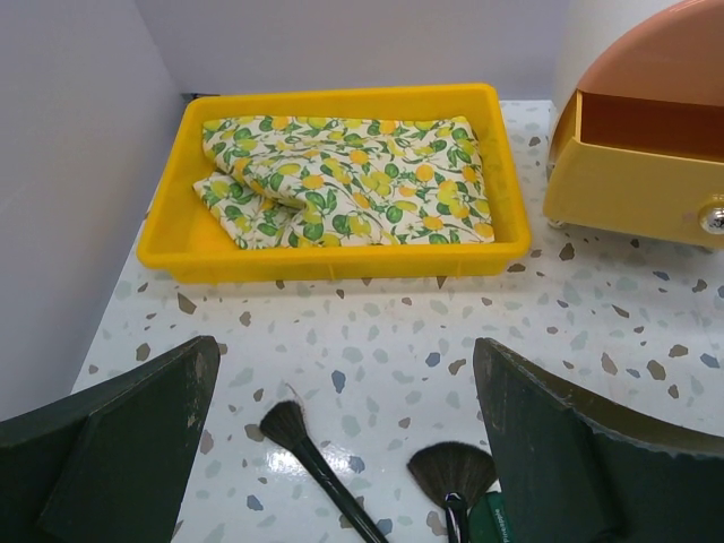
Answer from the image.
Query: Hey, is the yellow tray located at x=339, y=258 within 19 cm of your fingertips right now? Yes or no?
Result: no
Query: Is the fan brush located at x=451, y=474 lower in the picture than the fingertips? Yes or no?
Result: yes
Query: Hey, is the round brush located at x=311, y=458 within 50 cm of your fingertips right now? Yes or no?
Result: yes
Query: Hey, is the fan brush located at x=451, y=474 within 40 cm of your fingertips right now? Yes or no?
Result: yes
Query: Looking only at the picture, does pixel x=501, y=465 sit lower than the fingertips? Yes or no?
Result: yes
